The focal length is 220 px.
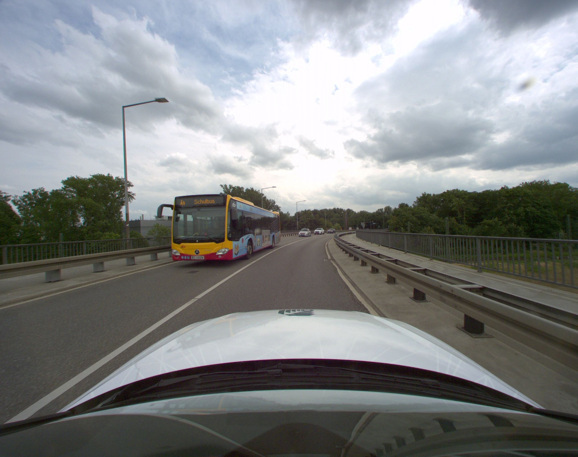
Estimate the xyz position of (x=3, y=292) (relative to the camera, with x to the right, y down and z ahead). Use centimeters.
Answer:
(-653, 146, 489)

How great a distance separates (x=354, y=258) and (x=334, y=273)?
247 centimetres

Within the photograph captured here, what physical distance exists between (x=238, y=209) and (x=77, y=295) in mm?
5603

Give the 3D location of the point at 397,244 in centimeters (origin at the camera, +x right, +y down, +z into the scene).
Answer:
(573, 93, 1187)

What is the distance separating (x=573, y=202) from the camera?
75.1m

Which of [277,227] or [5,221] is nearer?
[277,227]

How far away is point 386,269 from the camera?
492 centimetres

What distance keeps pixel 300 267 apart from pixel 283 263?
115 centimetres

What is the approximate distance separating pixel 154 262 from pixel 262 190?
2966 cm

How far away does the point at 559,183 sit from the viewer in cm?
7690

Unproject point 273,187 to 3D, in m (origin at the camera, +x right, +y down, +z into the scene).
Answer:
(-3.37, -6.74, 37.32)

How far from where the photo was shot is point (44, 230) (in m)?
70.7

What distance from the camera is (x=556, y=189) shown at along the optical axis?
3042 inches

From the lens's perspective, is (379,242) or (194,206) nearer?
(194,206)

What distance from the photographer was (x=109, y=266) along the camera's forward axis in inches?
327

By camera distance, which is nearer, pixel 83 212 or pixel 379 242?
pixel 379 242

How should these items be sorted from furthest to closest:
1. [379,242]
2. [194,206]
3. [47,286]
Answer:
[379,242] > [194,206] > [47,286]

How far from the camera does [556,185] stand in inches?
3084

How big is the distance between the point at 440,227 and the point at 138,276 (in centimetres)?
8923

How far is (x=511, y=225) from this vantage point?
210 ft

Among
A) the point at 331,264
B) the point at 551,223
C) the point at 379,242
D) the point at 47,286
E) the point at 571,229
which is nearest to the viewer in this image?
the point at 47,286

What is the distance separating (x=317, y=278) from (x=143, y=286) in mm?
4770

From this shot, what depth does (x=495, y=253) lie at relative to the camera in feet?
17.8
